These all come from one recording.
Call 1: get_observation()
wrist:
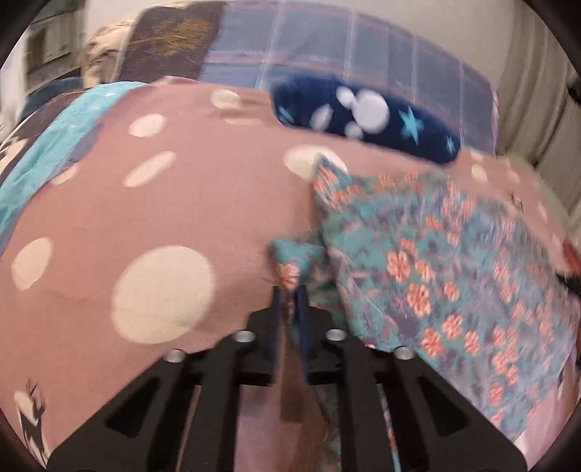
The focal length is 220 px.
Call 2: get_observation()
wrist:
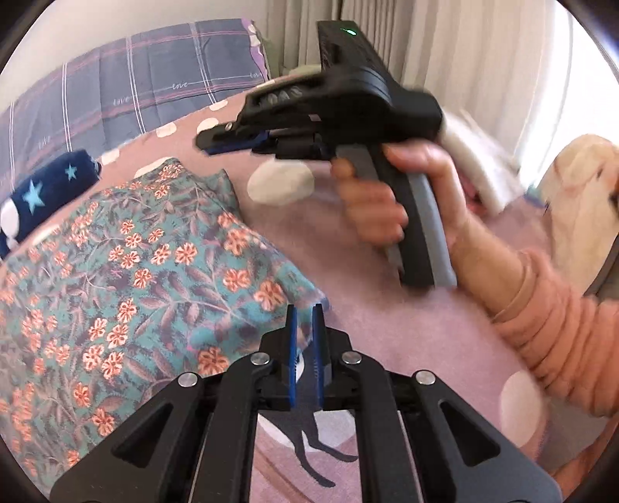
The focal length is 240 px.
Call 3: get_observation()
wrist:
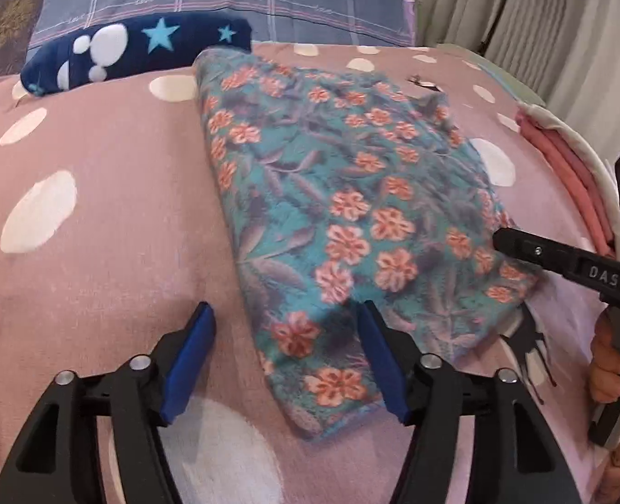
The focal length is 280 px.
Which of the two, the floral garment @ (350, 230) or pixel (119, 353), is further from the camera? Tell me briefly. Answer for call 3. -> The floral garment @ (350, 230), I'd say.
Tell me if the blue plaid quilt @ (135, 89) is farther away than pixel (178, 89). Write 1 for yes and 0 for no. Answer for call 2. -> 0
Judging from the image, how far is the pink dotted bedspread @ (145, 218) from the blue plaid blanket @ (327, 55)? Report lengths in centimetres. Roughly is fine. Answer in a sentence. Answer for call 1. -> The distance is about 87 centimeters.
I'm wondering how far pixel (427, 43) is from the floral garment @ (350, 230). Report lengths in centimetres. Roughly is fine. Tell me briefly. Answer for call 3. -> Estimated: 147 centimeters.
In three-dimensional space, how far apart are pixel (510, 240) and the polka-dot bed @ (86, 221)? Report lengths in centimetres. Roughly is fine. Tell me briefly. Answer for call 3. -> approx 25 centimeters
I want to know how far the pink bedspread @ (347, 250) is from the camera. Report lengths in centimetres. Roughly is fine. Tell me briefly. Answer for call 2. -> Roughly 19 centimeters from the viewpoint.
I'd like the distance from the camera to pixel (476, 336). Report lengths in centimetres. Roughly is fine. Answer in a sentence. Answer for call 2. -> It's roughly 14 centimeters from the lens.
